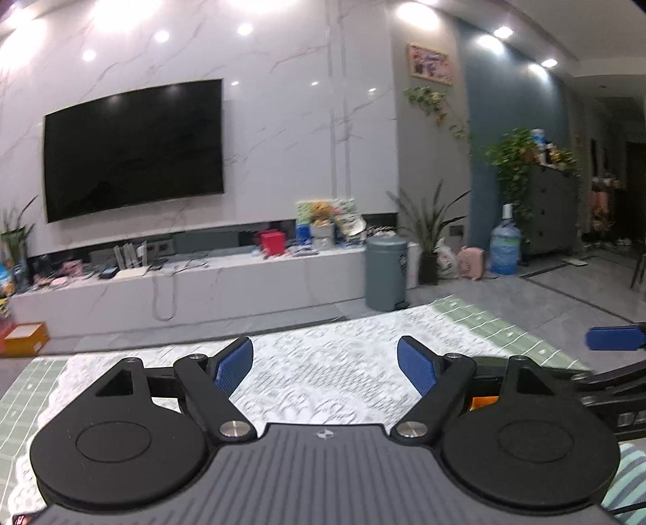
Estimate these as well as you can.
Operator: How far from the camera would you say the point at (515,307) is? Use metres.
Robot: About 1.62 metres.
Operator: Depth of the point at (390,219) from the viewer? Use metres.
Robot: Close to 2.13 metres.
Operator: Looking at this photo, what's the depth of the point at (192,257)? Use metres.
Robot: Maybe 1.74 metres.
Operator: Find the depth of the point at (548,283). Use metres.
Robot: Approximately 1.94 metres.
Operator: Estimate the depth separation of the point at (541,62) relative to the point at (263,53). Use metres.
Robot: Just about 0.78 metres.
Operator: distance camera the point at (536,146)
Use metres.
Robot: 2.17 metres.
